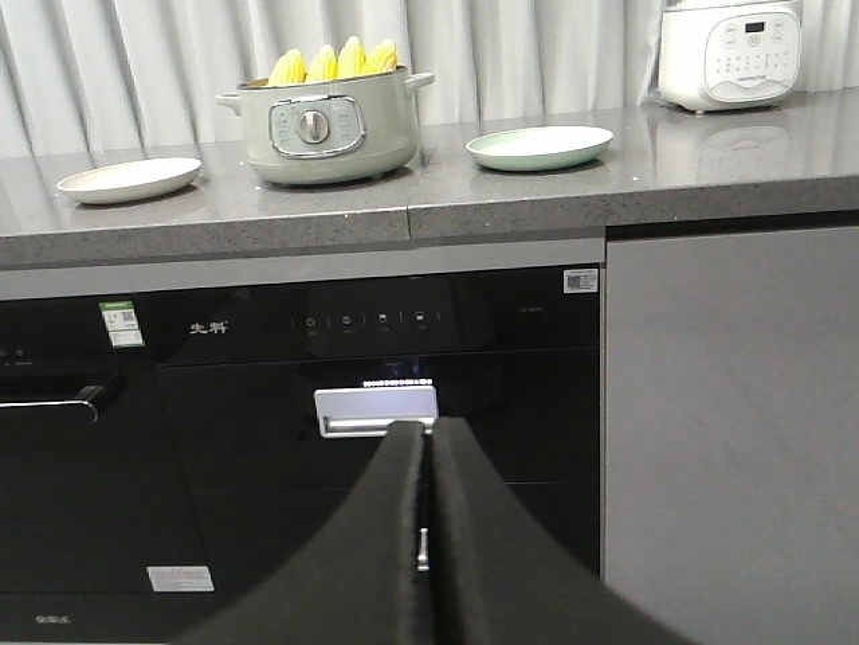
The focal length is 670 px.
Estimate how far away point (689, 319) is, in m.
0.802
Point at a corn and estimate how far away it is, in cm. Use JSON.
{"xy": [290, 70], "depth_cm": 96.5}
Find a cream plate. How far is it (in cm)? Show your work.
Location: (508, 144)
Endpoints: (467, 148), (605, 148)
Size in pixels = 605 - 467 = 138 px
Physical size: about 19.2 cm
Depth = focal length * physical size / size in pixels = 670 * 19.2 / 138 = 93.2 cm
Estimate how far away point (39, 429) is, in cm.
96.1
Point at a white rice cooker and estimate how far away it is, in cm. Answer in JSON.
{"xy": [729, 54], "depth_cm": 106.0}
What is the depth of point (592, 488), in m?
0.917
